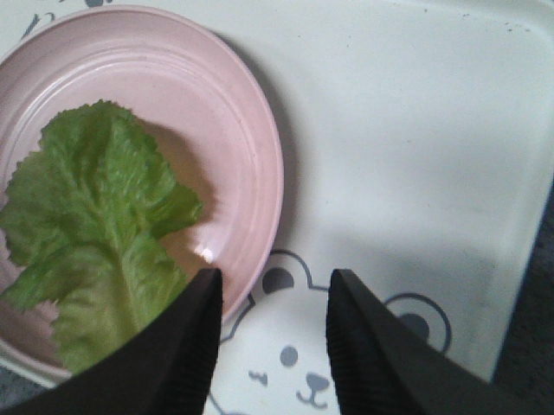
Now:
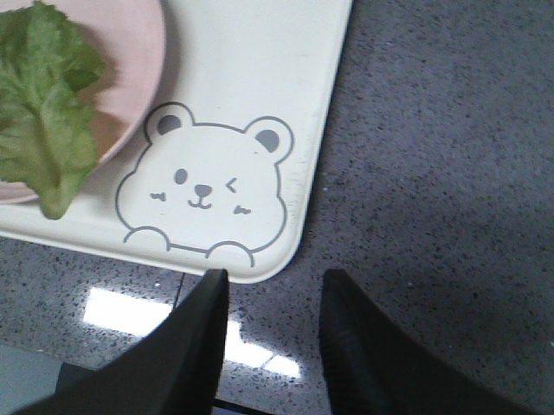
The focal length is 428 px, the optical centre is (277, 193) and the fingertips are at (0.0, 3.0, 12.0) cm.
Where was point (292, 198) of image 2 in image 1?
out of view
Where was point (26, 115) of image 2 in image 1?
[103, 265]
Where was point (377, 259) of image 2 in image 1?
out of view
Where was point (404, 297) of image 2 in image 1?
out of view
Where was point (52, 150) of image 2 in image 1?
[133, 323]
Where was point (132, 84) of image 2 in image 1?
[234, 221]
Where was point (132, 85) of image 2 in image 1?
[234, 222]
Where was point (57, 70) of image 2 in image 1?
[142, 213]
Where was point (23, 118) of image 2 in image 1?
[100, 270]
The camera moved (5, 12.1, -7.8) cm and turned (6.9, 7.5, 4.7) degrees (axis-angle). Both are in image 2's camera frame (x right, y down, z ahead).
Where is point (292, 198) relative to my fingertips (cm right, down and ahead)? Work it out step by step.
In image 1: out of view, so can't triangulate
Depth ≈ 27.2 cm
Right of the camera = (x - centre x) × depth / focal length = (292 - 277) × 27.2 / 428 = 1.0 cm
Down from the camera = (y - centre y) × depth / focal length = (198 - 193) × 27.2 / 428 = 0.3 cm
From the fingertips = (right, down, depth) - fingertips = (1.0, 0.3, 27.2) - (0.0, 3.0, 12.0) = (1.0, -2.7, 15.2) cm
Would the fingertips close on that exact spot? no
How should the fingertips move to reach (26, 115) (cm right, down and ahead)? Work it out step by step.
In image 1: (103, 265)
Lens distortion: small
Without the rotation = (103, 265) rotated by (-6.9, -7.5, -4.7) degrees = (36, 344)
Parallax in y = 344 - 115 = 229 px
Pixels from centre = 344 - 193 = 151 px
Depth = (focal length × move down - pixels from centre × move ahead) / parallax = (428 × 12.1 - 151 × (-7.8)) / 229 = (5178.8 - (-1177.8)) / 229 = 6356.6 / 229 = 27.8 cm
Right of the camera = (x - centre x) × depth / focal length = (26 - 277) × 27.8 / 428 = -16.3 cm
Down from the camera = (y - centre y) × depth / focal length = (115 - 193) × 27.8 / 428 = -5.1 cm
From the fingertips = (right, down, depth) - fingertips = (-16.3, -5.1, 27.8) - (0.0, 3.0, 12.0) = (-16.3, -8.1, 15.8) cm
Would the fingertips close on that exact spot? no
